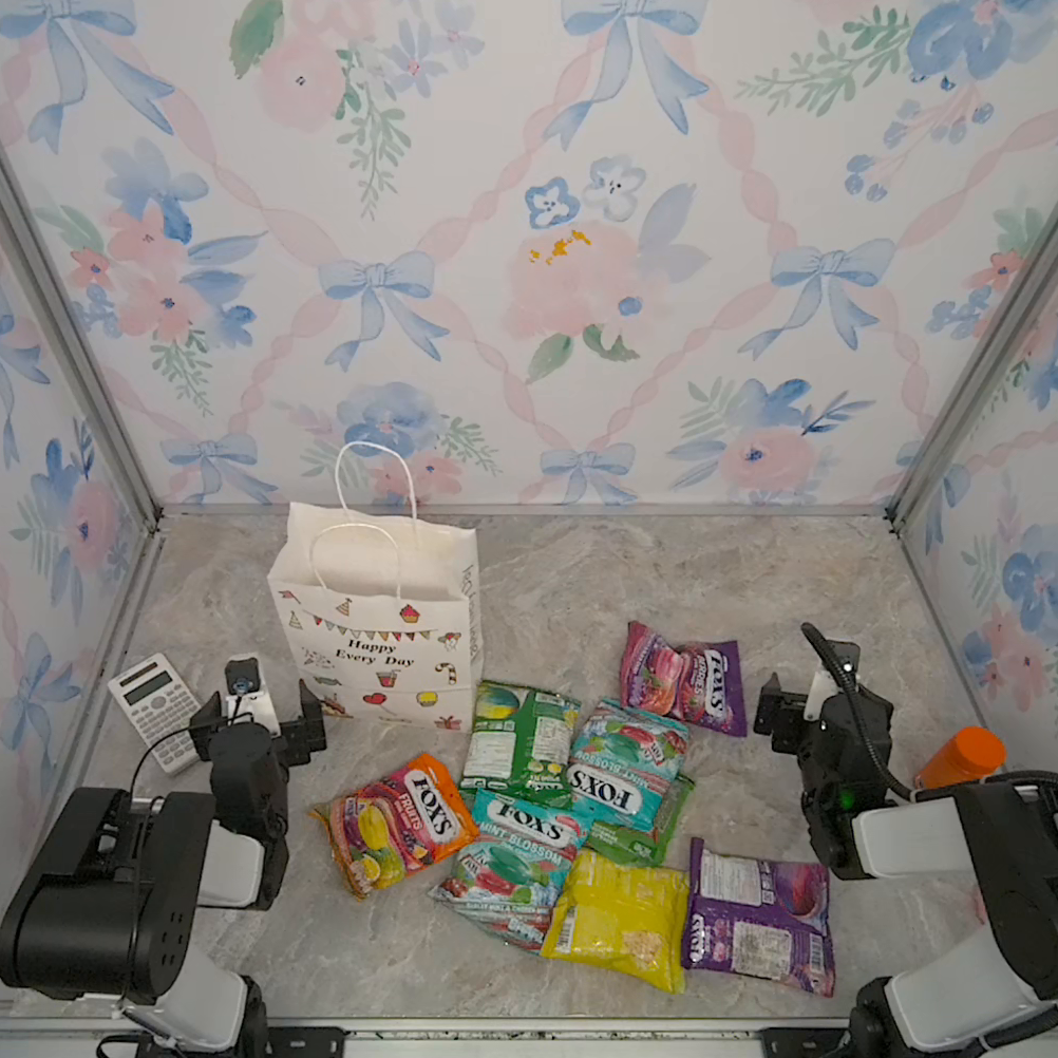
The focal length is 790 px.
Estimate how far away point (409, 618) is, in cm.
79.8
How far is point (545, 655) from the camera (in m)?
1.066
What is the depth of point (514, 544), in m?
1.199
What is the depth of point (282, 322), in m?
1.028
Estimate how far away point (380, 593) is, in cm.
78.4
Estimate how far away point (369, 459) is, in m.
1.206
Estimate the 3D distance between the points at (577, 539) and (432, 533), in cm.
39.8
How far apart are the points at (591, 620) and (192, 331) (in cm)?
65.9
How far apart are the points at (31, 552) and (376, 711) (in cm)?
46.8
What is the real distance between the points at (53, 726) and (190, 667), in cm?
18.2
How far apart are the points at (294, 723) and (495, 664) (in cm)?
31.2
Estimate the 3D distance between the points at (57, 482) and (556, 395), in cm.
67.7
